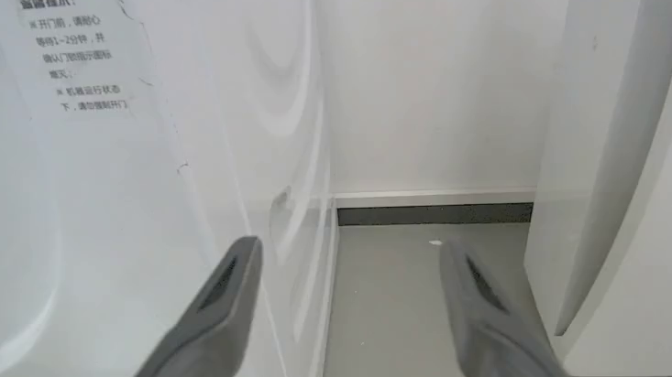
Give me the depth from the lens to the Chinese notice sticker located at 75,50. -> 184 mm.
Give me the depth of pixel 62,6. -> 175 mm.
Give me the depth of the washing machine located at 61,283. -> 254 mm.
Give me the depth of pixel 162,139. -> 201 mm.
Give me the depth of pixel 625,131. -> 391 mm.
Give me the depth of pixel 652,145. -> 366 mm.
